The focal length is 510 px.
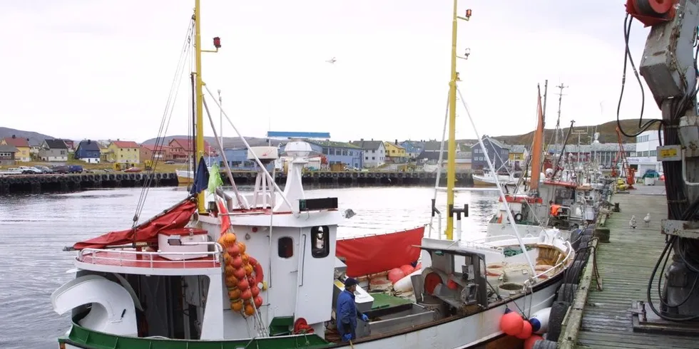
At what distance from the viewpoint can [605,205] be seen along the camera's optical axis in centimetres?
2880

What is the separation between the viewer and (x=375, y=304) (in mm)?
10523

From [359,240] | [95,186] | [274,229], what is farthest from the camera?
[95,186]

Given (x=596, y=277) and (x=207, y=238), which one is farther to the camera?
(x=596, y=277)

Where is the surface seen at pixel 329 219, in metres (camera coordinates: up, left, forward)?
(-0.80, 0.36, 9.21)

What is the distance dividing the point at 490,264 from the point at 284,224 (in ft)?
23.9

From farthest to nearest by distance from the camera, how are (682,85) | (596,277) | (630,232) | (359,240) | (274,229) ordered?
(630,232) → (359,240) → (596,277) → (274,229) → (682,85)

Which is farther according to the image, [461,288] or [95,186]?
[95,186]

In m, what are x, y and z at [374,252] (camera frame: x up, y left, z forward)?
(-2.27, -0.71, 14.92)

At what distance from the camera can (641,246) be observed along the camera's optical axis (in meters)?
15.8

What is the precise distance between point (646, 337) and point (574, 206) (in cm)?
2028

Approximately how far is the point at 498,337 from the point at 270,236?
5419 mm

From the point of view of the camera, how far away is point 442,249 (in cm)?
1021

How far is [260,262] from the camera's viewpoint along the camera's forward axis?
9070 millimetres

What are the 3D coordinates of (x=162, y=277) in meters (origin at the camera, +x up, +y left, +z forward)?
(-1.95, 3.54, 9.75)

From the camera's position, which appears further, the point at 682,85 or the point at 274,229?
the point at 274,229

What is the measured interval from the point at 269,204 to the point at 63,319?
31.3 feet

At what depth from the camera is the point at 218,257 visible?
8.12 m

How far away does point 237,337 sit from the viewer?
29.0 ft

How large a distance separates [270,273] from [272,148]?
226cm

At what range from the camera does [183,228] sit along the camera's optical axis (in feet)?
30.7

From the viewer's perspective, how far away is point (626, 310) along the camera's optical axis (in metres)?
9.12

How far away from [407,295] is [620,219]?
1596 cm
